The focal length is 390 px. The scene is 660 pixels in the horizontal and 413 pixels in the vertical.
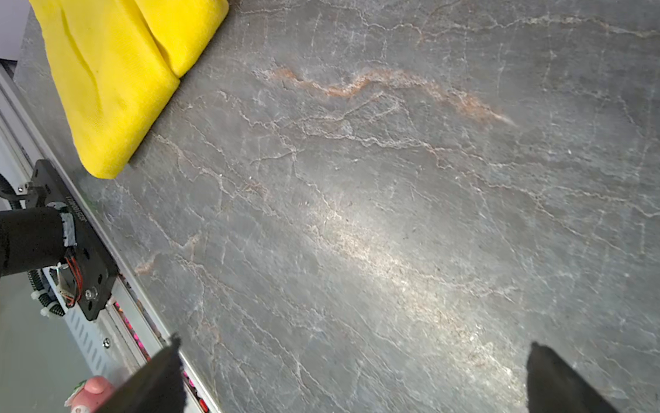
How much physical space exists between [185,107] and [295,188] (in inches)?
5.31

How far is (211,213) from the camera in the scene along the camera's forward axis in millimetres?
331

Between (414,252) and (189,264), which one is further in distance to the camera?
(189,264)

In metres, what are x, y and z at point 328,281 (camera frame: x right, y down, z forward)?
(0.000, 0.045, 0.272)

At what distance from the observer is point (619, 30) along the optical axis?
0.167 meters

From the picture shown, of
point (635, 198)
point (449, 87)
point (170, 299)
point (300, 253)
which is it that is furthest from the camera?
point (170, 299)

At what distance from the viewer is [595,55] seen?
173 millimetres

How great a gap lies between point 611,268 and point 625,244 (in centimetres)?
1.2

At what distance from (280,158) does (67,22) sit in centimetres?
27.7

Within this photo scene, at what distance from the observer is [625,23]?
16.5cm

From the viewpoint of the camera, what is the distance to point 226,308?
33.0 cm

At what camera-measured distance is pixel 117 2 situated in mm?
320

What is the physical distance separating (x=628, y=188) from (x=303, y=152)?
186mm

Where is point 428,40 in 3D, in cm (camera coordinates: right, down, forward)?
(5.8, -9.0, 21.6)

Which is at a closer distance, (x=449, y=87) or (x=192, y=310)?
(x=449, y=87)

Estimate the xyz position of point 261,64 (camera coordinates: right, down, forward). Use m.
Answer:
(-0.051, -0.101, 0.287)

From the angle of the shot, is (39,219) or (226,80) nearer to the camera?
(226,80)

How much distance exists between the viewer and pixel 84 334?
0.460m

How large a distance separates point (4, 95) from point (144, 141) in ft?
1.100

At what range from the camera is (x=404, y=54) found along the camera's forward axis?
0.225m

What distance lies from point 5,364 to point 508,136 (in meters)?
0.701

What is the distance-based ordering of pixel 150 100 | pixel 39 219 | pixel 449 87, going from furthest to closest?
pixel 39 219
pixel 150 100
pixel 449 87

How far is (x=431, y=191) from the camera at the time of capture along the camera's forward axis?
0.739ft
